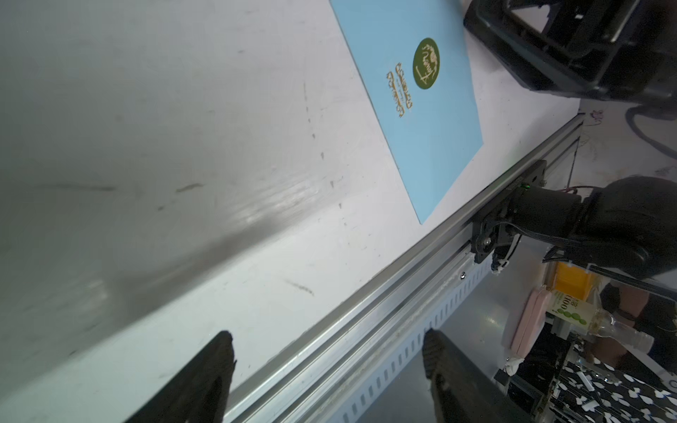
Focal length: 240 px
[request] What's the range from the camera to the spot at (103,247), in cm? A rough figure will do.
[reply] 9 centimetres, roughly.
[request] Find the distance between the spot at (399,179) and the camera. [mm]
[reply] Somewhere near 185 millimetres.
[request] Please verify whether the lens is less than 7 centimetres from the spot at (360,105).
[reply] no
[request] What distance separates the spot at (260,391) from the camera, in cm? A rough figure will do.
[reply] Estimated at 16 centimetres.
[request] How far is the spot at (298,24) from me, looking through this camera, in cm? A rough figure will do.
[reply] Depth: 11 centimetres.
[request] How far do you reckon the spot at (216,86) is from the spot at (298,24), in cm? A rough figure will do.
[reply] My estimate is 5 centimetres.
